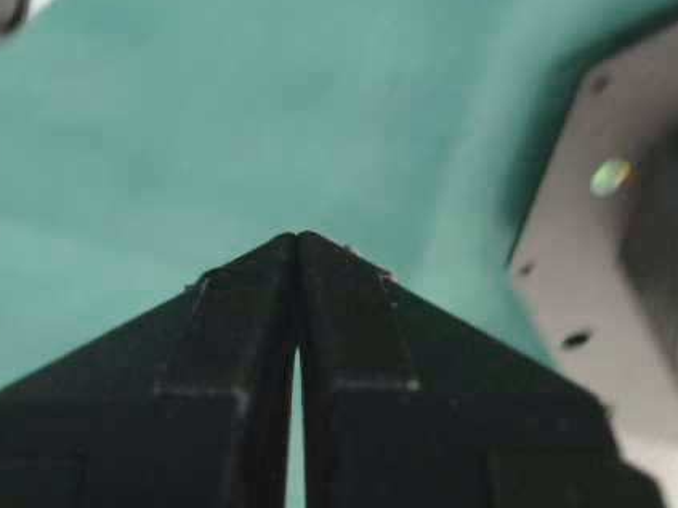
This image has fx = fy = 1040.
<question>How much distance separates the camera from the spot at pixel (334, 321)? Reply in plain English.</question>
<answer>The camera is 5 in from the spot at pixel (334, 321).</answer>
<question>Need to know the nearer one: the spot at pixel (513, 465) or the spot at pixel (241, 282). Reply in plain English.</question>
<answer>The spot at pixel (513, 465).</answer>
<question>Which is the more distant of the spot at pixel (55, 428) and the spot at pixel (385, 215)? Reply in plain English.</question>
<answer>The farther one is the spot at pixel (385, 215).</answer>
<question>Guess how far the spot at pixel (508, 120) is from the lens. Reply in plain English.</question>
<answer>I'd estimate 16 in.</answer>
